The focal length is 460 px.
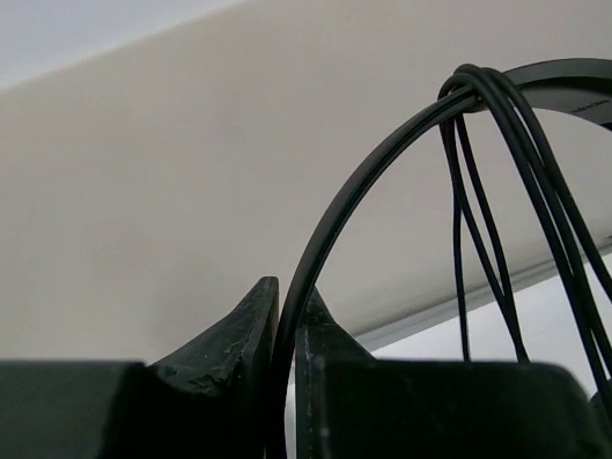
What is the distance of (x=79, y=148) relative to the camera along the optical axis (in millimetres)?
459

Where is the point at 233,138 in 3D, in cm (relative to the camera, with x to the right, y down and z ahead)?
(-8.0, -10.0, 50.0)

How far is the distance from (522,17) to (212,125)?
37.2cm

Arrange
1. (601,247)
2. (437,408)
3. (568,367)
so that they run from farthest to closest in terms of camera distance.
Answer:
(601,247), (568,367), (437,408)

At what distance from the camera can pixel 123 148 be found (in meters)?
0.471

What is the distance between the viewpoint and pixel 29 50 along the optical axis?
1.352ft

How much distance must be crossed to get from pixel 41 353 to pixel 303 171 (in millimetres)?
416

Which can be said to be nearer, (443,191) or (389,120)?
(389,120)

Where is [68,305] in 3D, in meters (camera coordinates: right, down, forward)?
(-0.294, 0.095, 0.557)

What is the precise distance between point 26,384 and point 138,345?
64.7 cm

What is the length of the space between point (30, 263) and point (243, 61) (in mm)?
329

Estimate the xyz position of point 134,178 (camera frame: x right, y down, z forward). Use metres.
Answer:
(-0.185, -0.055, 0.492)

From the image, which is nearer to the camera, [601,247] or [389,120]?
[389,120]

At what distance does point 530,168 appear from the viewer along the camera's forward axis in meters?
0.105

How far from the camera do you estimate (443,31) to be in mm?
502

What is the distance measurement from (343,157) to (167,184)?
20.9 cm

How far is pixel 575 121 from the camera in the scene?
630mm

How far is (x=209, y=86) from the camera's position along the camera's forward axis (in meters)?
0.462

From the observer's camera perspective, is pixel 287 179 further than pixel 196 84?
Yes

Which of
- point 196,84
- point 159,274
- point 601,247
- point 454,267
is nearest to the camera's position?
point 196,84

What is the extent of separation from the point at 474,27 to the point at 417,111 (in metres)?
0.108

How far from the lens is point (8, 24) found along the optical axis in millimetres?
394

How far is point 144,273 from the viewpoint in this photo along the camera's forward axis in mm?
563
